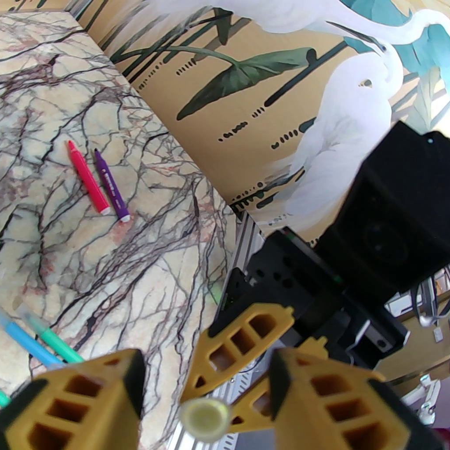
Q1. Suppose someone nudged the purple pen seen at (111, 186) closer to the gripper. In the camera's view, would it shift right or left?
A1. right

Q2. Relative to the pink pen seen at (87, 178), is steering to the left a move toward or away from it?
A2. toward

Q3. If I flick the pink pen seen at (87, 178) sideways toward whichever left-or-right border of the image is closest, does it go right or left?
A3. left

